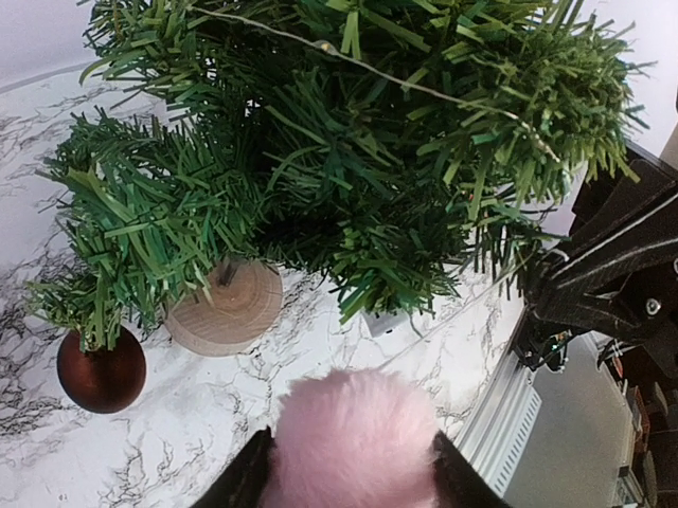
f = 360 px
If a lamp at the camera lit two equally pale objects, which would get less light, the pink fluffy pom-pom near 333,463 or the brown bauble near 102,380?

the brown bauble

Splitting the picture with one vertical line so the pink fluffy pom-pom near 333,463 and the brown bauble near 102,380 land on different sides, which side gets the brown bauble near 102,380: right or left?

left

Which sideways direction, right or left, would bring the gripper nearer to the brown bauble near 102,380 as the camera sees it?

left

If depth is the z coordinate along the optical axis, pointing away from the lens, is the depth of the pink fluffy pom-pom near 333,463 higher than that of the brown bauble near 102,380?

no

